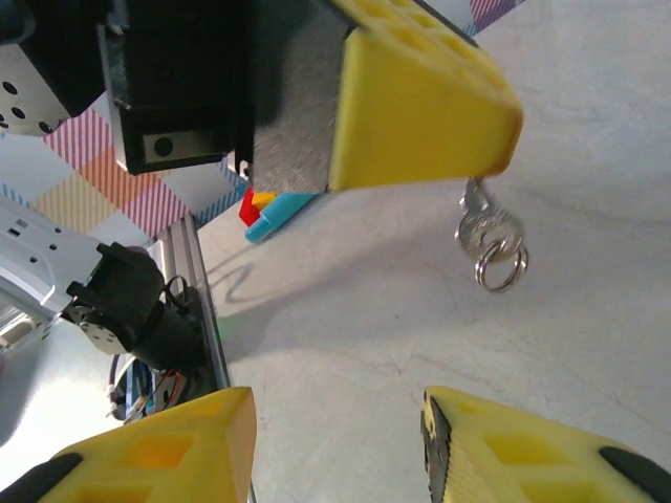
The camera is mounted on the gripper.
Is the spot at pixel (520,144) farther from the camera than the spot at pixel (333,167)? Write 1 for yes and 0 for no. -> 1
Figure out the depth difference between the spot at pixel (192,214) and the closer spot at pixel (294,75) -> 0.637 m
If you measured straight from the spot at pixel (55,367) to the spot at pixel (520,144) with a ruler, what would you get? -> 0.690 m
Tell me how far into the scene the spot at pixel (31,379) sits, measured from the camera. -> 0.606 m
Judging by depth only, is the spot at pixel (55,367) nearer to the viewer than the spot at pixel (377,155)? Write 1 for yes and 0 for no. -> 0
